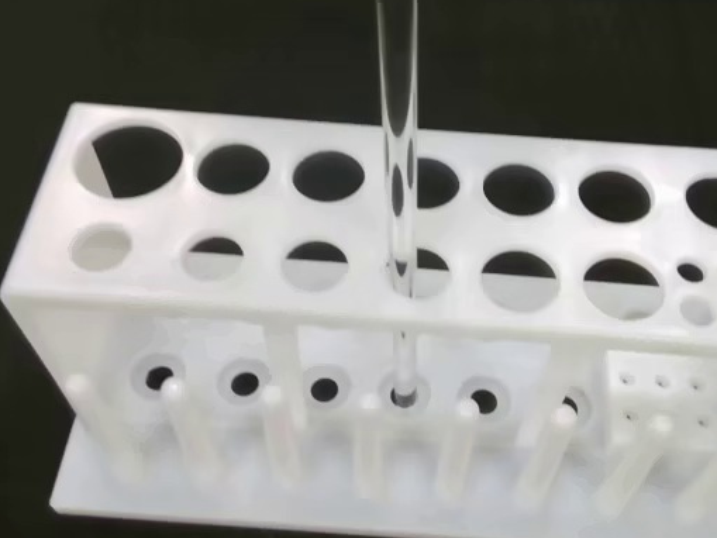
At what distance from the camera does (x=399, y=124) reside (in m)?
0.199

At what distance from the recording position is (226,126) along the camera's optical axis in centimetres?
26.6

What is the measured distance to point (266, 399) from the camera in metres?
0.236

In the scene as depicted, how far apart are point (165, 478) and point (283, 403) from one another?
74 mm

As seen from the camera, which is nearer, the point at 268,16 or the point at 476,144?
the point at 476,144

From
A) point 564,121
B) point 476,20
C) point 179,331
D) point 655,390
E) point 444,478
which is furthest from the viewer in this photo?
point 476,20

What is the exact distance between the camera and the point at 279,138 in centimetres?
26.3

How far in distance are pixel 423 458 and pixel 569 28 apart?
234 mm

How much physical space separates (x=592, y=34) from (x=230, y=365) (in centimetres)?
24.0

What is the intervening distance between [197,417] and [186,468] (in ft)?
0.149

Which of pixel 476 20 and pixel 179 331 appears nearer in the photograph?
pixel 179 331

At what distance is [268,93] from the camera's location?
39.2 centimetres

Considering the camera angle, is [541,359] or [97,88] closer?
[541,359]

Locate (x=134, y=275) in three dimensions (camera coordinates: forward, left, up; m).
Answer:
(0.235, 0.060, -0.002)

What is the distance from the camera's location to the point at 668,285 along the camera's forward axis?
23.4cm

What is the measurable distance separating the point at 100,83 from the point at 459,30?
170mm

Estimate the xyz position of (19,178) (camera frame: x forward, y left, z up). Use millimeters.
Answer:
(365, 140, 38)

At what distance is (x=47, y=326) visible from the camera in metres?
0.247

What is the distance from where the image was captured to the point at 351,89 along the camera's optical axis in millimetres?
394

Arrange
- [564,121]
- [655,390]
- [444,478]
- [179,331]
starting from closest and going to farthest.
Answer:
[444,478] < [655,390] < [179,331] < [564,121]

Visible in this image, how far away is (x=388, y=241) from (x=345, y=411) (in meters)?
0.087

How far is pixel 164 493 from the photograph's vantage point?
287 millimetres

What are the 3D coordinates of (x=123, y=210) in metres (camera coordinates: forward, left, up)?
(0.247, 0.066, 0.017)
